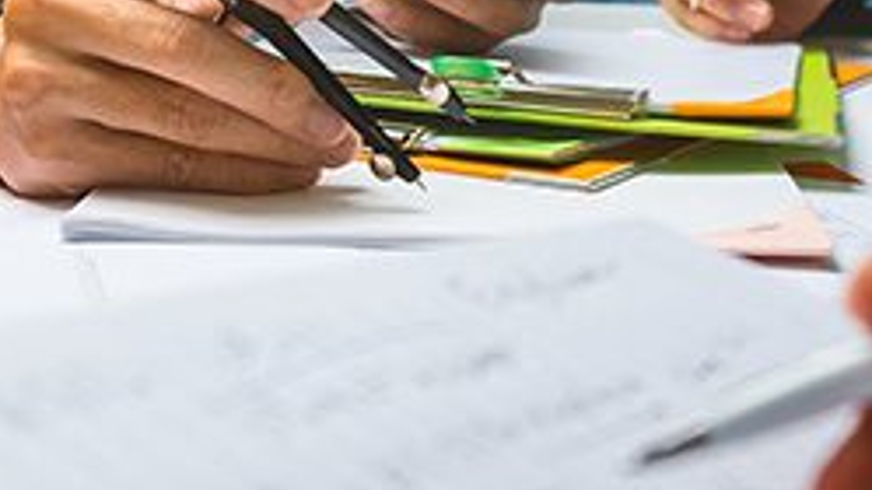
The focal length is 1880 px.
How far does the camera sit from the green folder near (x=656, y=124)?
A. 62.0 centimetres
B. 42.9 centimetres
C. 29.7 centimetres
A
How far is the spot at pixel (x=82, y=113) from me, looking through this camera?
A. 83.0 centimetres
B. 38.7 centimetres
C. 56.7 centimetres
C
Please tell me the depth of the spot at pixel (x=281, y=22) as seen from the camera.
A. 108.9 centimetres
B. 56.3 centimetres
B
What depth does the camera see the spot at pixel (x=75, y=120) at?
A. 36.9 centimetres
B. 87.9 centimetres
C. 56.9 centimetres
C
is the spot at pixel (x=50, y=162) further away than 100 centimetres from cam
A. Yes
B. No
B
